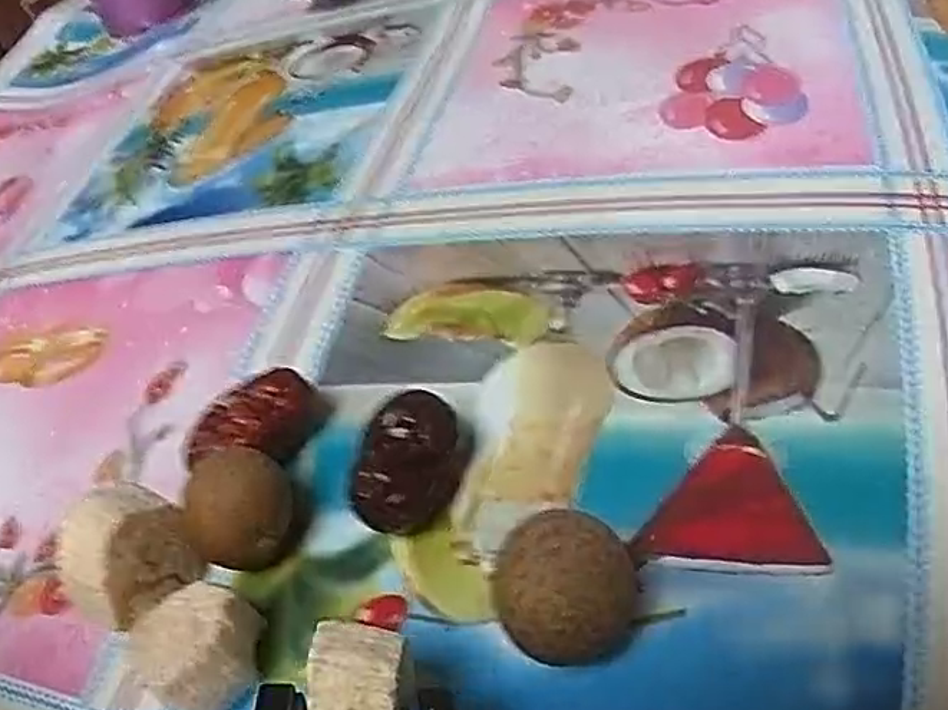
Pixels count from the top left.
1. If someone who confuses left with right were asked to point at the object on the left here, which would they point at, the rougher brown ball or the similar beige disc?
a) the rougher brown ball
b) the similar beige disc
a) the rougher brown ball
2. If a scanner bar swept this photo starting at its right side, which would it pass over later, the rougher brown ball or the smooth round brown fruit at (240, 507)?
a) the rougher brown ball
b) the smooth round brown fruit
b) the smooth round brown fruit
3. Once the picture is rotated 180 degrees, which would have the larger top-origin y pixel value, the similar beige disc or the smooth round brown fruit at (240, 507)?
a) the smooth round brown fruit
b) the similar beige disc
a) the smooth round brown fruit
